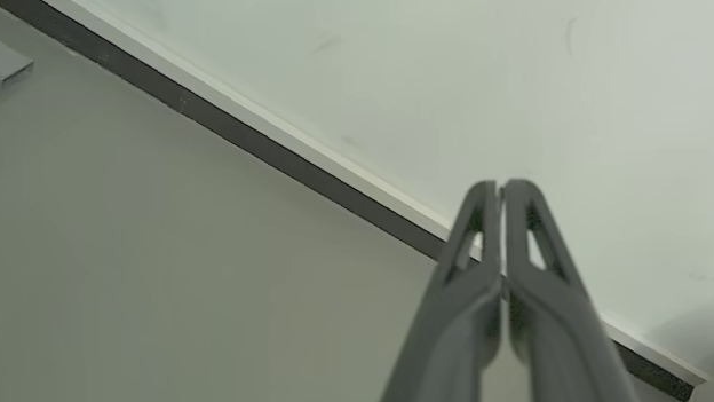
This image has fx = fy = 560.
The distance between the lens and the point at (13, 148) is 0.621 m.
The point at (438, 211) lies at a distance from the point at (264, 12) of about 0.315 m.
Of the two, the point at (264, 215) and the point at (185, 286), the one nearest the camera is the point at (185, 286).
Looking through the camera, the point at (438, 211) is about 0.724 m away.
